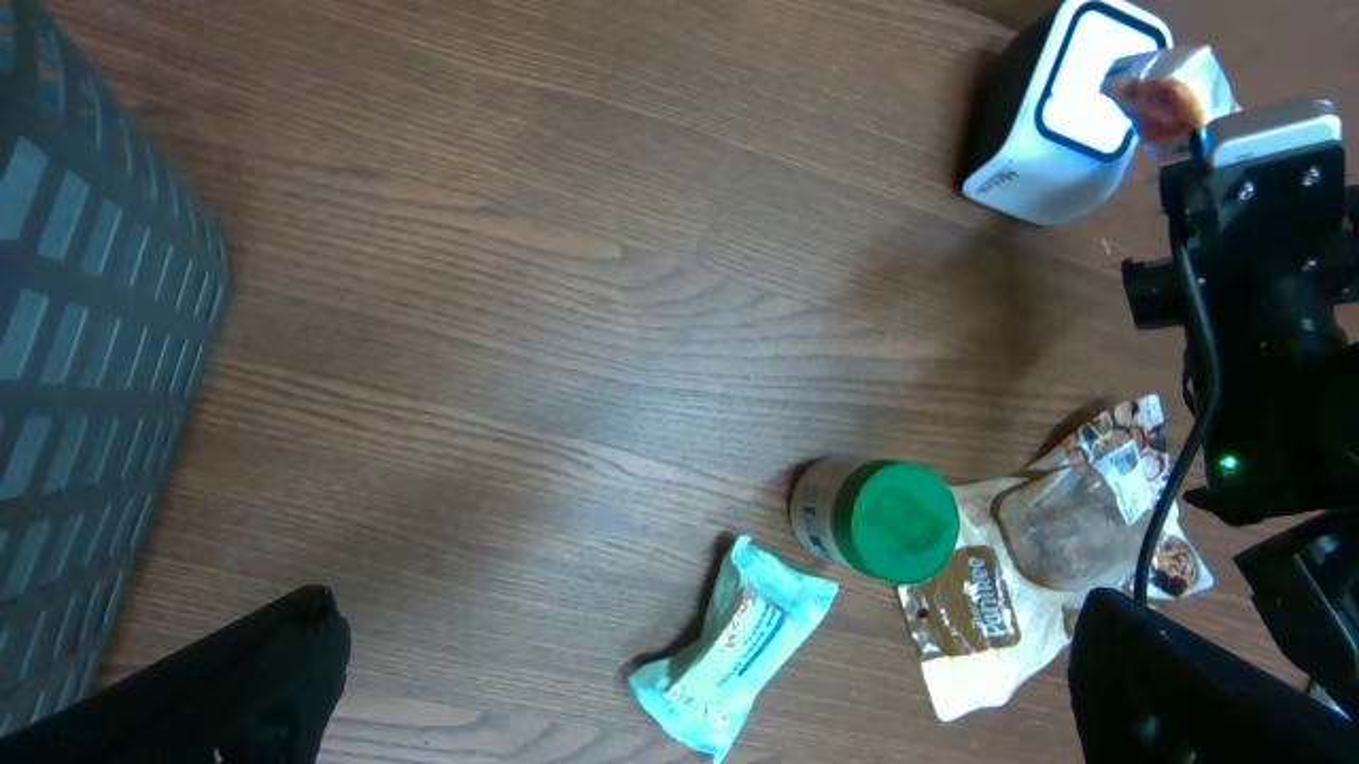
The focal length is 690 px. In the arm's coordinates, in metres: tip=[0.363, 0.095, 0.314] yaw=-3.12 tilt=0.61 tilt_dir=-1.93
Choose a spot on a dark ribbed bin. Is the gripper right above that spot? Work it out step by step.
Dark ribbed bin: pixel (115, 289)
Where the gripper would land: (540, 494)
Gap right in the picture ≈ -0.164 m
Gap up in the picture ≈ 0.082 m
Picture right, in the arm's axes = (cos(yaw), sin(yaw)) = (cos(-3.12), sin(-3.12)) = (-1.000, -0.022)
Picture up, in the arm's axes = (-sin(yaw), cos(yaw)) = (0.022, -1.000)
Move = gap right × picture right + gap up × picture up = -0.164 × (-1.000, -0.022) + 0.082 × (0.022, -1.000) = (0.166, -0.078) m
Goal = tip + move = (0.363, 0.095) + (0.166, -0.078) = (0.529, 0.017) m
Length of the move = √(0.166² + (-0.078)²) = 0.183 m
Lined up (within 0.02 m)? 0.183 ≥ 0.02, so no
